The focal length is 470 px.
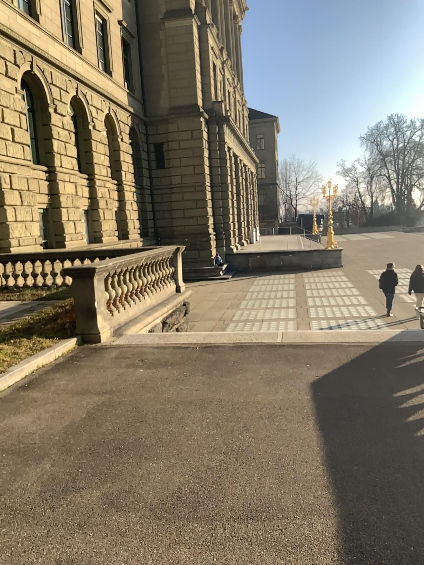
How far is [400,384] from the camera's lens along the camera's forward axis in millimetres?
4219

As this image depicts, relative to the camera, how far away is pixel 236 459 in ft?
10.1

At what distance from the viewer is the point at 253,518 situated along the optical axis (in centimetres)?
245

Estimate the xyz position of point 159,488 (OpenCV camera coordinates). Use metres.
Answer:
(-0.31, 1.25, 2.78)

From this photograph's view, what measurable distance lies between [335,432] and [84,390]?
235 cm

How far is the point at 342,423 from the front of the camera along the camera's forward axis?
350 centimetres

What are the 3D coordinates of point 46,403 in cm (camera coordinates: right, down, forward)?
(-145, 113, 416)

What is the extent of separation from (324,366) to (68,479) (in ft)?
9.34

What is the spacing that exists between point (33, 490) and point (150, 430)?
97 centimetres

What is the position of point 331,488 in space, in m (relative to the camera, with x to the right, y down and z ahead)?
(0.69, 1.21, 2.69)

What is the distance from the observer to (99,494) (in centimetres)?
274

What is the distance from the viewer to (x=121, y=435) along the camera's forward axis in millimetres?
3504

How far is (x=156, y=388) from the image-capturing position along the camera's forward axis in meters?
4.44

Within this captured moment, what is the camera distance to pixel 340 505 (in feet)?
8.29

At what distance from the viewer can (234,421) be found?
3650mm
